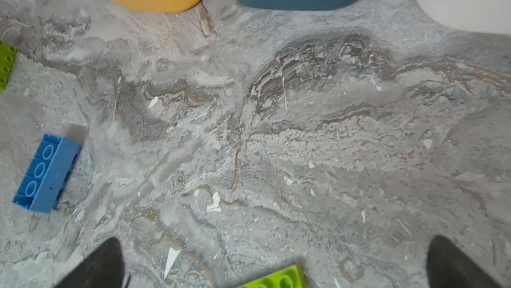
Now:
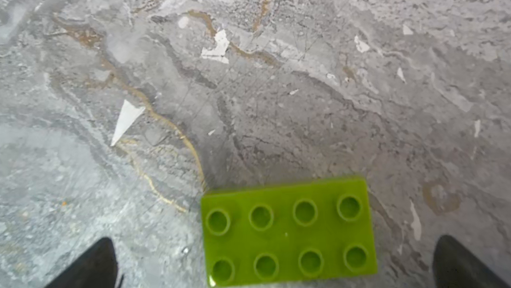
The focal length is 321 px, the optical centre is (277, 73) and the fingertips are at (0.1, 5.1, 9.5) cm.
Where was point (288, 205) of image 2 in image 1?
out of view
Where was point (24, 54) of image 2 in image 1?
[121, 232]
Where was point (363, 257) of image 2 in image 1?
out of view
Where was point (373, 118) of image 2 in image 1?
[302, 224]
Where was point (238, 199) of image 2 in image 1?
out of view
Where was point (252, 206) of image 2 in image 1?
out of view
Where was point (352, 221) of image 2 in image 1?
out of view
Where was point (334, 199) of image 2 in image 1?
[276, 281]
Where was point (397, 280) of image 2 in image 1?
out of view
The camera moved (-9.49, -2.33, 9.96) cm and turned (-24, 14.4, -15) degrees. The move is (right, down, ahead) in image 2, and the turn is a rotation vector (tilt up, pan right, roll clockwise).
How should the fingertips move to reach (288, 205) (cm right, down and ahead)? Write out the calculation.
Same point in image 1: out of view, so can't triangulate
Estimated depth ≈ 12.3 cm
Right of the camera ≈ 0.4 cm
Down from the camera ≈ 4.7 cm
Offset = (right, down, depth) - fingertips = (0.4, 4.7, 12.3) - (0.1, 5.1, 9.5) = (0.3, -0.4, 2.8) cm
Would the fingertips close on that exact spot? no
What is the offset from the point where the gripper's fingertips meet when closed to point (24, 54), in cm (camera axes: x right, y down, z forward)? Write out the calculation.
Same point in image 1: (121, 232)
Lens distortion: small
Without the rotation = (121, 232) rotated by (24, -14.4, 15) degrees = (3, 42)
Parallax in x = 3 - 24 = -21 px
Pixels from centre = 3 - 277 = -274 px
Depth = (focal length * move right - pixels from centre * move ahead) / parallax = (321 * (-9.49) - (-274) * 9.96) / (-21) = (-3046.29 - (-2729.04)) / (-21) = -317.25 / (-21) = 15.1 cm
Right of the camera = (x - centre x) * depth / focal length = (24 - 277) * 15.1 / 321 = -11.9 cm
Down from the camera = (y - centre y) * depth / focal length = (54 - 73) * 15.1 / 321 = -0.9 cm
Offset = (right, down, depth) - fingertips = (-11.9, -0.9, 15.1) - (0.1, 5.1, 9.5) = (-12.0, -6.0, 5.6) cm
Would the fingertips close on that exact spot? no
